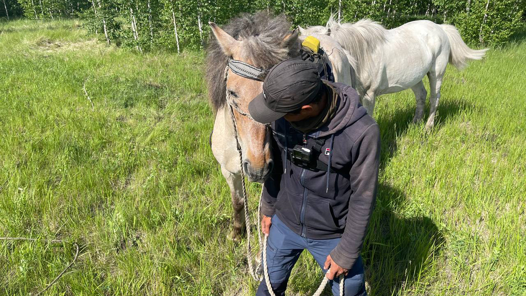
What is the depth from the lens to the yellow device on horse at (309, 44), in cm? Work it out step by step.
Edge pixels: (304, 38), (319, 48)
True size across the view: about 15.3 cm
Apparent size = sqrt((319 - 304)^2 + (48 - 38)^2) = 18 px
Focal length: about 280 px
Distance from the camera = focal length * true size / apparent size = 280 * 15.3 / 18 = 238.0 cm
